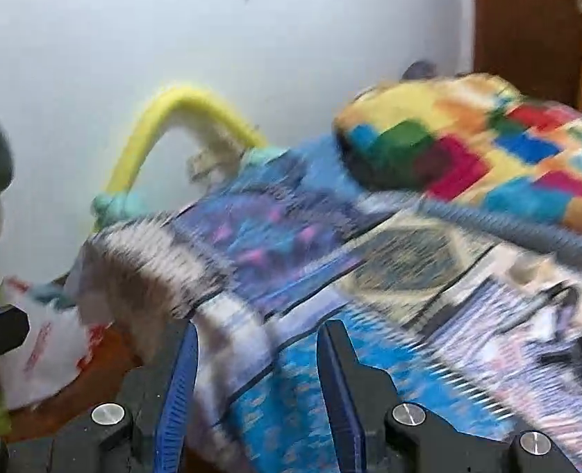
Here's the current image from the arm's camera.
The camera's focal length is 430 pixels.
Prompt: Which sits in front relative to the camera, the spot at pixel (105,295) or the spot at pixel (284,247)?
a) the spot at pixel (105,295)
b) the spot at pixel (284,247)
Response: b

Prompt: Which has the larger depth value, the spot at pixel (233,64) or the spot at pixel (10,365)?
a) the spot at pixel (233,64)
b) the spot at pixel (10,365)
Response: a

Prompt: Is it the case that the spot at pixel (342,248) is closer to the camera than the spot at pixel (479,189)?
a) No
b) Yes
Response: b

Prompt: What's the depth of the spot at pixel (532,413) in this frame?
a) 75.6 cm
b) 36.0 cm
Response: b

